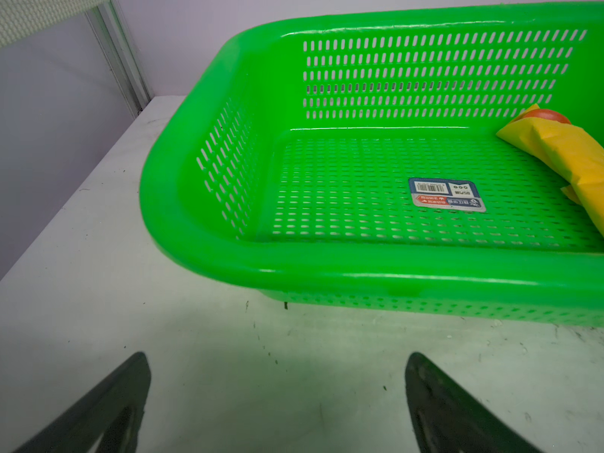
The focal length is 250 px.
Estimate the camera's range to pixel (250, 160). Reply in plain English.
Around 21.1 centimeters.

If you measured straight from pixel (398, 396) to pixel (250, 160) with a ruler, what would you get? Reply in plain English.
About 18.1 centimeters.

Tell me the distance from the viewpoint to pixel (565, 241). Reply in plain English.
20.3 centimeters, roughly.

whats closer to the camera pixel (552, 265) or pixel (442, 166)
Reply in plain English.
Pixel (552, 265), it seems.

Range to pixel (9, 122)? Reply in plain English.
Roughly 21.9 centimeters from the viewpoint.

At what distance from the camera does pixel (398, 396) appear? Reply in plain English.
14.5 centimeters from the camera.

Depth of pixel (273, 43) from the viewer? Reply in plain English.
23.5 centimeters, roughly.

Say how far pixel (552, 265) is from pixel (442, 166). Reply in plain English.
Just about 19.8 centimeters.

